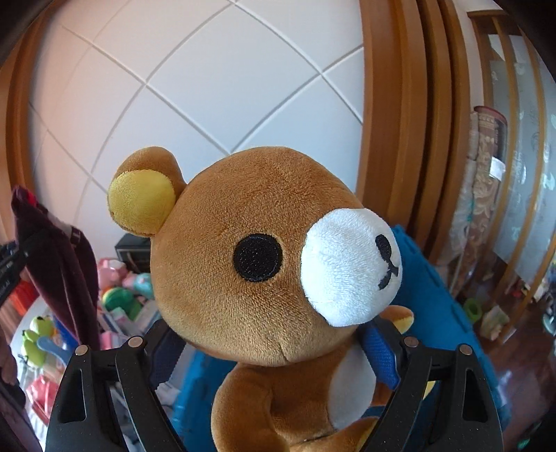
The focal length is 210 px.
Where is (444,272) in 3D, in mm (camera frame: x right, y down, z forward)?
(841, 169, 800)

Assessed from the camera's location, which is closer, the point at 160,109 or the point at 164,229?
the point at 164,229

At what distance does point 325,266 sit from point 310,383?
0.055 m

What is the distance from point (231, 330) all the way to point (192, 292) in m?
0.018

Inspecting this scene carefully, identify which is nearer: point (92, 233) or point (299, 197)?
point (299, 197)

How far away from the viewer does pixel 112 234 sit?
0.715 meters

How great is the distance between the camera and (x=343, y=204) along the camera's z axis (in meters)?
0.075

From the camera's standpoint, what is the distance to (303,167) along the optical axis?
0.079 metres

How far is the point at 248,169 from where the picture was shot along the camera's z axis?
0.077 meters

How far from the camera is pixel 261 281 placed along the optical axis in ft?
0.214

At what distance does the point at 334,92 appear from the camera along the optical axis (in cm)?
56.9

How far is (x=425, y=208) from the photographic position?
64.7cm

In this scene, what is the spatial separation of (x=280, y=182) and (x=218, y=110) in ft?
2.128

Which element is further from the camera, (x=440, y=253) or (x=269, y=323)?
(x=440, y=253)

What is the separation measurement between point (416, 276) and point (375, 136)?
424mm

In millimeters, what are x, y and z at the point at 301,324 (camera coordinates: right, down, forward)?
(9, 27, 64)

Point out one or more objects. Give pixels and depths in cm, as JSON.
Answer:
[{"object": "brown plush bear", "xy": [264, 243], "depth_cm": 6.7}]

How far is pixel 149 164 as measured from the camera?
0.074 m
